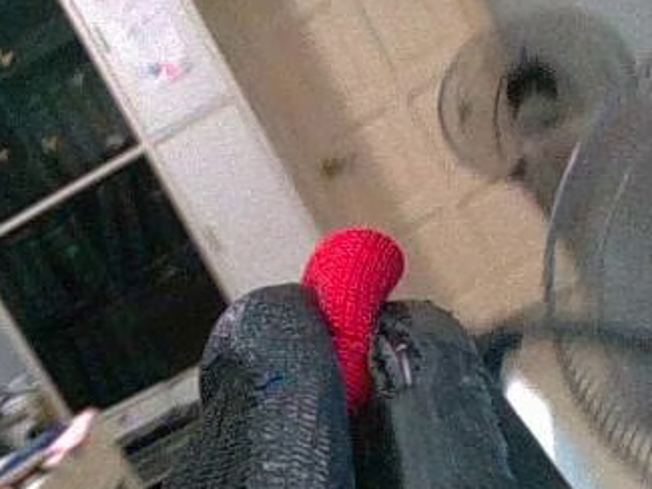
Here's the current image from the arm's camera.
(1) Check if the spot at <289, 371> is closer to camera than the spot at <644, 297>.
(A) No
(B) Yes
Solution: (B)
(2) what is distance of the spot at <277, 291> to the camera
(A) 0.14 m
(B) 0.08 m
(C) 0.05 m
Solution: (B)
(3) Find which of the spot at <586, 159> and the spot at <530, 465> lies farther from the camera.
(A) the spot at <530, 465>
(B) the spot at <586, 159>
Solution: (B)
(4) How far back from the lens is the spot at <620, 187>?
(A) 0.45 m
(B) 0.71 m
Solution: (B)
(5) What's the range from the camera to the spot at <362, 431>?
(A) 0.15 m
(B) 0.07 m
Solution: (B)
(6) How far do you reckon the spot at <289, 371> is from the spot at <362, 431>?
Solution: 0.01 m
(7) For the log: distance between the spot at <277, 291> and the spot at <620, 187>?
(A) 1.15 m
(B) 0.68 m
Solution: (B)
